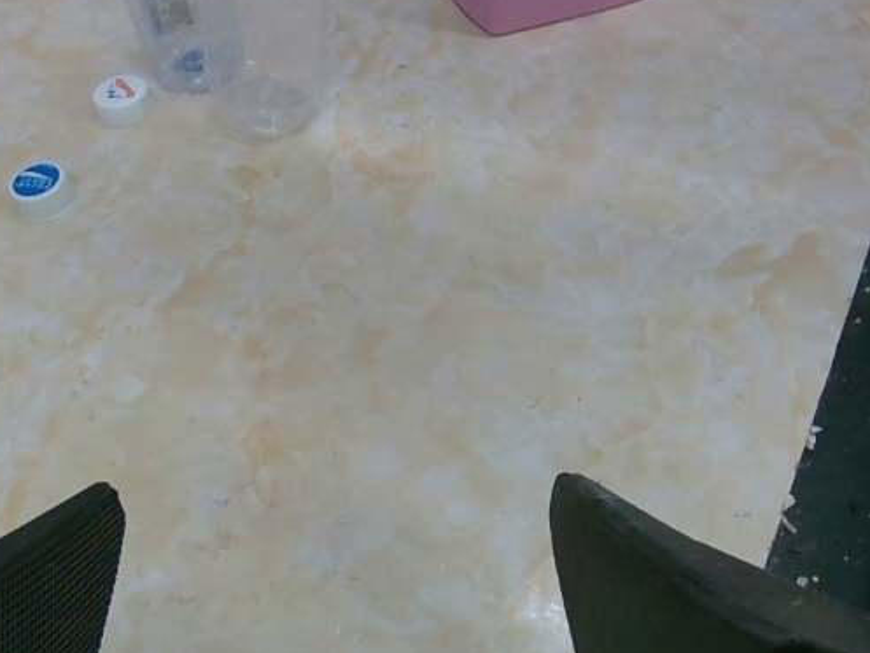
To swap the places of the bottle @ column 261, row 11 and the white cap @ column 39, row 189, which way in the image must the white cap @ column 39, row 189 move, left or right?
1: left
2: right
2
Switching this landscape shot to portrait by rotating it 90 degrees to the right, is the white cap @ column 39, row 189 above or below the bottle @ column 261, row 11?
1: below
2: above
2
